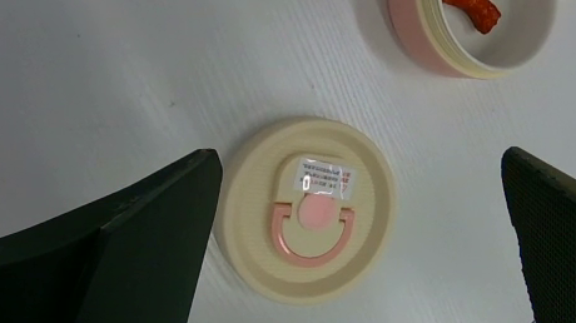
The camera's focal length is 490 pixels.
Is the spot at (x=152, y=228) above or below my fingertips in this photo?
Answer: Below.
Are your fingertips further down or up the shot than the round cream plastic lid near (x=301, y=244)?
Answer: Up.
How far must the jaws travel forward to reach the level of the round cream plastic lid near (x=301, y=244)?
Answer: 0.042 metres.
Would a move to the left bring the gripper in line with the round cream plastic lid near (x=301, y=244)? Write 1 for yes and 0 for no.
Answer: 1
